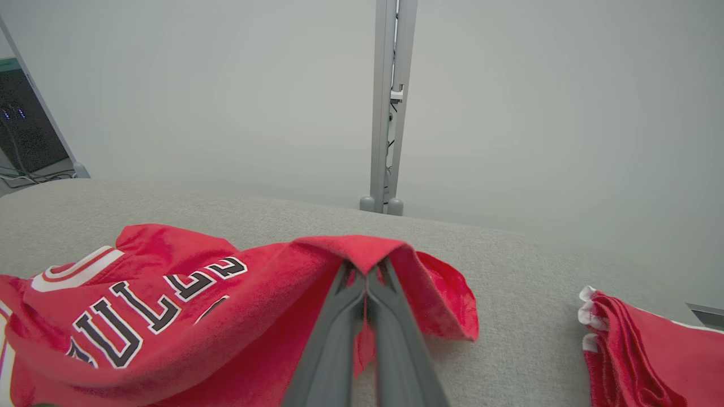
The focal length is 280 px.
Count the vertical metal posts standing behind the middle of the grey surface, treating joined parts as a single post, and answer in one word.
One

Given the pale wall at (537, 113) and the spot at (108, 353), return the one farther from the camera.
pale wall at (537, 113)

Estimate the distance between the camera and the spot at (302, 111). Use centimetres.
63.4

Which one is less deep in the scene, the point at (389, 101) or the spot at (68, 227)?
spot at (68, 227)

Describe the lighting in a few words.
Bright, even and soft

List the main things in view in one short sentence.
A gripper holding a red jersey over a grey surface, a folded red cloth, a pale wall with a metal post, and a dark box at the left.

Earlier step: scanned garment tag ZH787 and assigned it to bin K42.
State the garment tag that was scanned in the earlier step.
Garment tag ZH787

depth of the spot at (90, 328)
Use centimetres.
20.3

